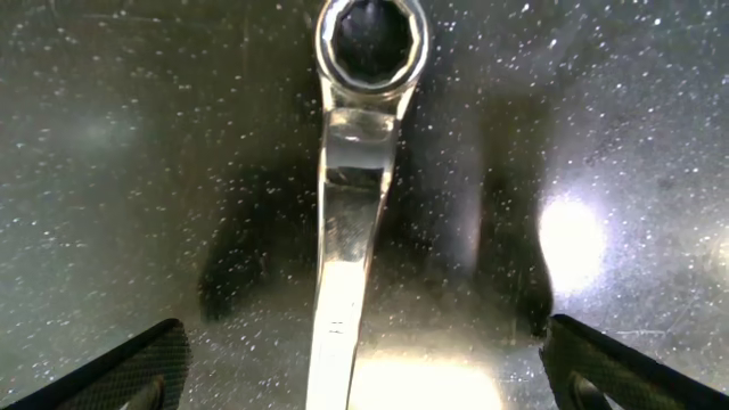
From the end effector fingertips to the wrench at 353,228 it is 3.2 cm.
